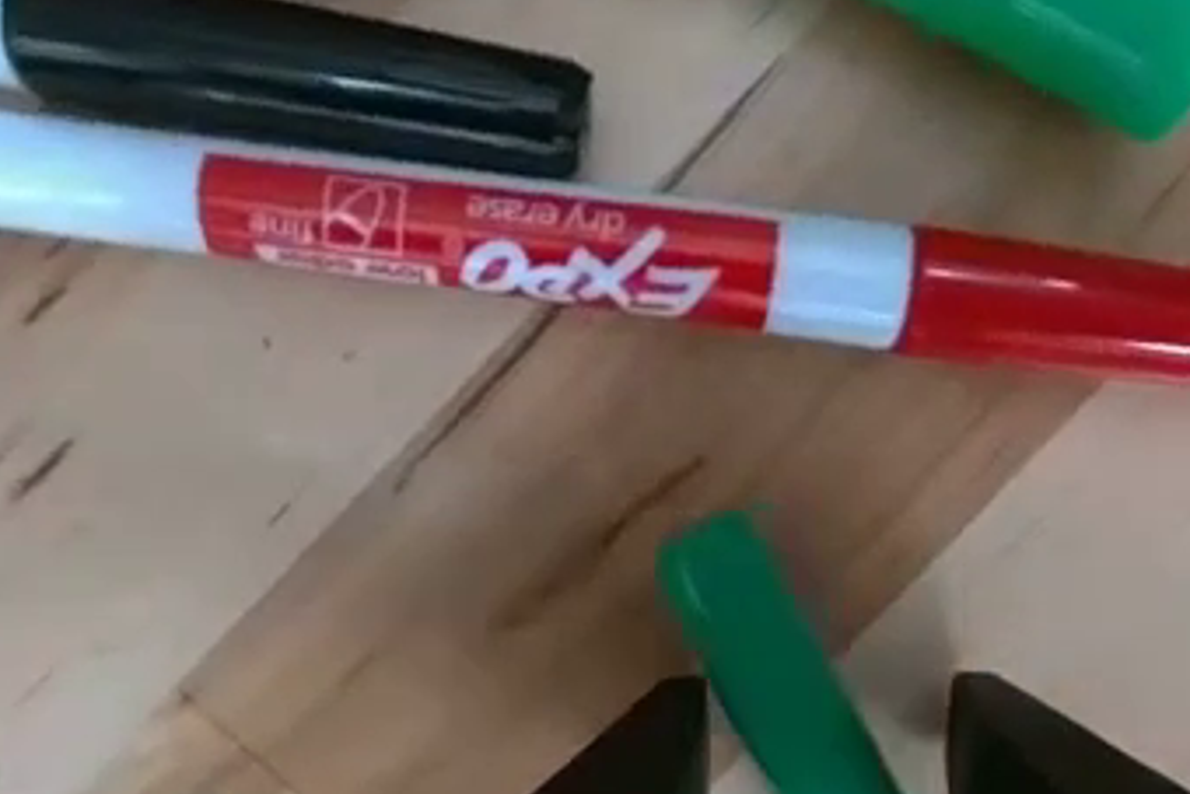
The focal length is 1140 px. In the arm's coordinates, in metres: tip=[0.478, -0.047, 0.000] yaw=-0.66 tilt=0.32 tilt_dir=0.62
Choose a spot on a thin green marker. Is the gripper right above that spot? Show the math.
Thin green marker: at (796, 736)
Spot straight below the gripper: (841, 720)
Offset right in the image ≈ -0.005 m
Offset up in the image ≈ -0.001 m
Image right, in the arm's axes = (cos(yaw), sin(yaw)) = (cos(-0.66), sin(-0.66)) = (0.790, -0.613)
Image up, in the arm's axes = (-sin(yaw), cos(yaw)) = (0.613, 0.790)
Move = offset right × image right + offset up × image up = -0.005 × (0.790, -0.613) + (-0.001) × (0.613, 0.790) = (-0.005, 0.002) m
Goal = tip + move = (0.478, -0.047) + (-0.005, 0.002) = (0.473, -0.045) m
Length of the move = √((-0.005)² + 0.002²) = 0.005 m
Lined up (within 0.02 m)? 0.005 < 0.02, so yes
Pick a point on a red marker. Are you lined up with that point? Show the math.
Red marker: at (638, 264)
Spot straight below the gripper: (841, 720)
Offset right in the image ≈ -0.020 m
Offset up in the image ≈ 0.040 m
Image right, in the arm's axes = (cos(yaw), sin(yaw)) = (cos(-0.66), sin(-0.66)) = (0.790, -0.613)
Image up, in the arm's axes = (-sin(yaw), cos(yaw)) = (0.613, 0.790)
Move = offset right × image right + offset up × image up = -0.020 × (0.790, -0.613) + 0.040 × (0.613, 0.790) = (0.009, 0.044) m
Goal = tip + move = (0.478, -0.047) + (0.009, 0.044) = (0.487, -0.003) m
Length of the move = √(0.009² + 0.044²) = 0.045 m
Lined up (within 0.02 m)? 0.045 ≥ 0.02, so no
